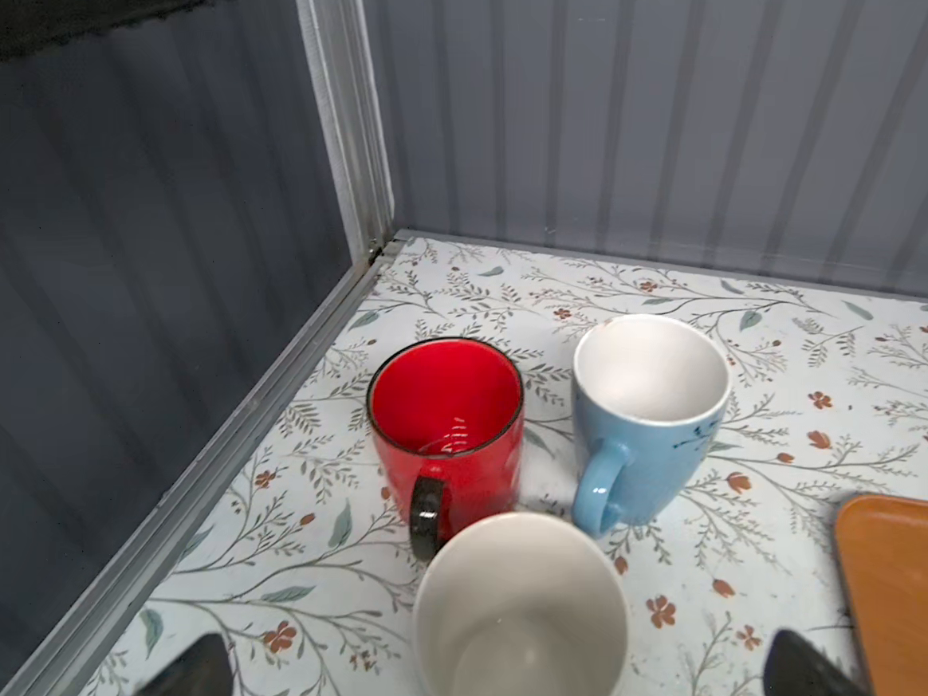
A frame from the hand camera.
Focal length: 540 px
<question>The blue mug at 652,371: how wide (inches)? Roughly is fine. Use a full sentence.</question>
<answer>The blue mug at 652,371 is roughly 3 in across.</answer>
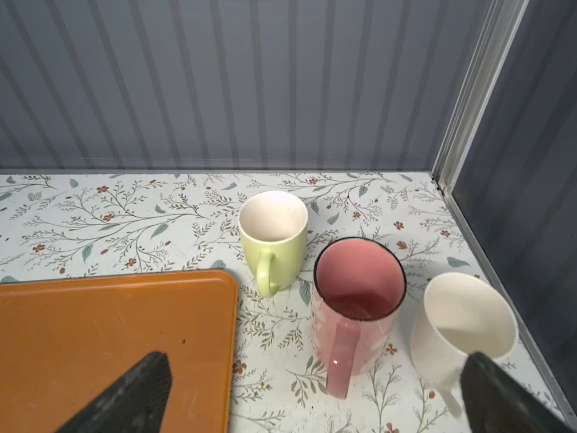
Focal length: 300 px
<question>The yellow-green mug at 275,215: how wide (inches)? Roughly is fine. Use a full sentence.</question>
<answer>The yellow-green mug at 275,215 is roughly 3 in across.</answer>
